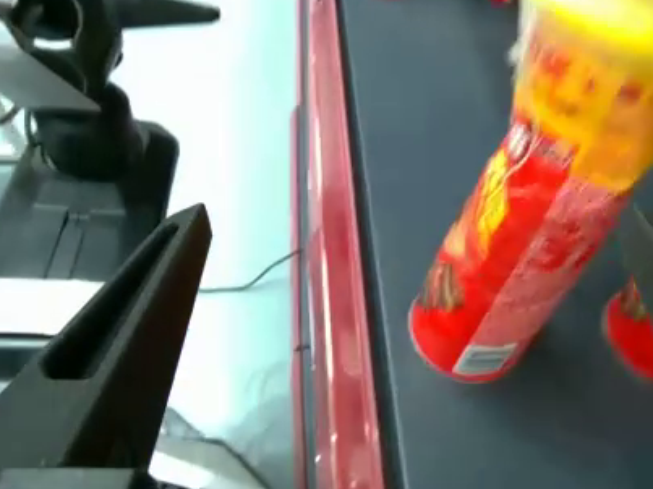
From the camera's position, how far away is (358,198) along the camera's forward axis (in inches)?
14.80

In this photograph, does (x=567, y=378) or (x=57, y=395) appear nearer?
(x=57, y=395)

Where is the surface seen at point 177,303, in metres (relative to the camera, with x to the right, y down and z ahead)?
(-0.029, 0.012, 0.107)

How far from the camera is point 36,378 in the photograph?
80 millimetres

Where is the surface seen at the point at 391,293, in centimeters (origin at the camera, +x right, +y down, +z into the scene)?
(4.1, 3.1, 32.9)

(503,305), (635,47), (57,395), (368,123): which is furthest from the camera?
(368,123)

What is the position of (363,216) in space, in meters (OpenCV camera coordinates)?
(0.027, -0.020, 0.369)

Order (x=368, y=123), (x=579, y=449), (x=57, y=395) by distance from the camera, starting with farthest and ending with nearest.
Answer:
(x=368, y=123)
(x=579, y=449)
(x=57, y=395)

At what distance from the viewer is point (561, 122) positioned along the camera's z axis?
0.14 meters

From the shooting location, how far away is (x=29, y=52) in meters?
0.42

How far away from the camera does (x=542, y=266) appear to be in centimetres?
18.9

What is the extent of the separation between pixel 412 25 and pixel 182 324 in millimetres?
489

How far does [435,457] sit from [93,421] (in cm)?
23.1

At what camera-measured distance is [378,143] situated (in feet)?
1.35

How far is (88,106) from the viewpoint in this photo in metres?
0.47

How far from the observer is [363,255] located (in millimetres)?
349

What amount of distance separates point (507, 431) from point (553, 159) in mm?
181

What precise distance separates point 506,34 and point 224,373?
2.706 ft

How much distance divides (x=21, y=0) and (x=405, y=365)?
38.1cm

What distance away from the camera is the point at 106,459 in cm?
7.9

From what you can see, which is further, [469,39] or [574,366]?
[469,39]

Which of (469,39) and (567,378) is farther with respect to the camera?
(469,39)

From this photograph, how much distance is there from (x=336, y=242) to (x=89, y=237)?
0.883 feet
